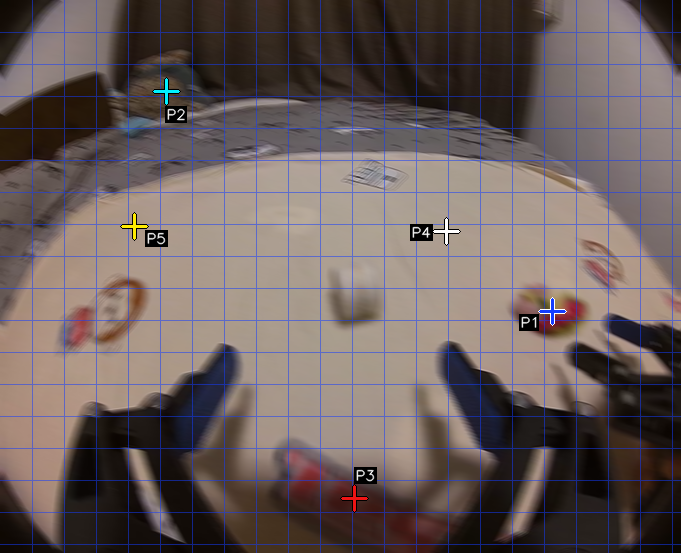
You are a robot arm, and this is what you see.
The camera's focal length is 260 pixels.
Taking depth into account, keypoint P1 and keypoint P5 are 46.0cm apart.
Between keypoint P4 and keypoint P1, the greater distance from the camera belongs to keypoint P4.
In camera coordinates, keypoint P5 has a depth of 26.3cm.
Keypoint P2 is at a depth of 87.7cm.
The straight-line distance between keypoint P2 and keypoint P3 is 159.8cm.
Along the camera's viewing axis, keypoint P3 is 9.2cm out.
